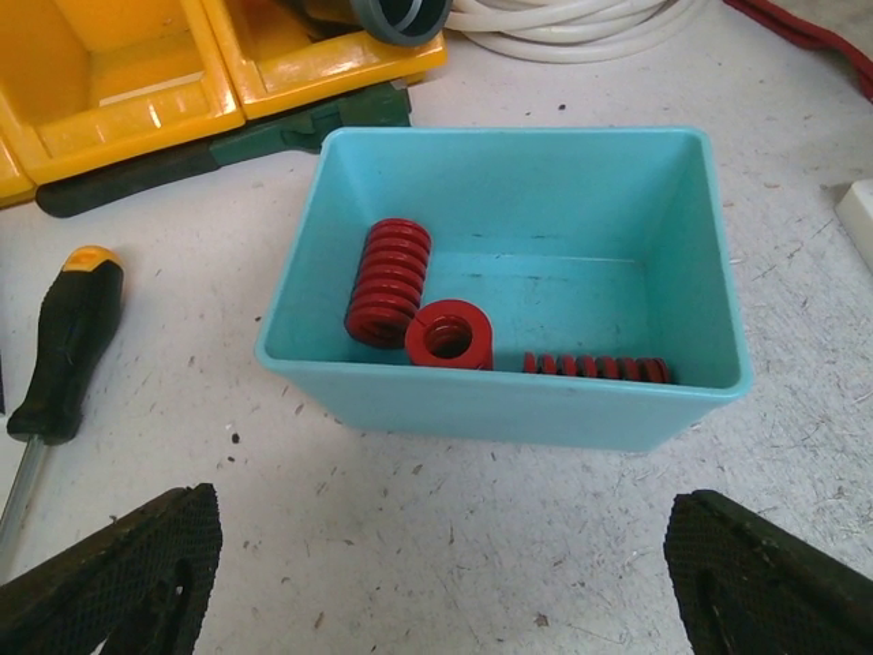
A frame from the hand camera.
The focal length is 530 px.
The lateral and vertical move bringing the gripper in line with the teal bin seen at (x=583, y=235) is 2.3 inches right and 0.3 inches up.
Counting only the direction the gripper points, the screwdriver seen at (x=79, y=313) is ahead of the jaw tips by 5.8 inches.
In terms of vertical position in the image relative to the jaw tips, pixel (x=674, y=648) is further down.
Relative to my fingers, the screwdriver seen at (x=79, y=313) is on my left.
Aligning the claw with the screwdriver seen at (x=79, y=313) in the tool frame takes 6.7 inches left and 0.9 inches down.
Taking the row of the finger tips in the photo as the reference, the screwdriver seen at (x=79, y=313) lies above it.
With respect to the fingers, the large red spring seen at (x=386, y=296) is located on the left.
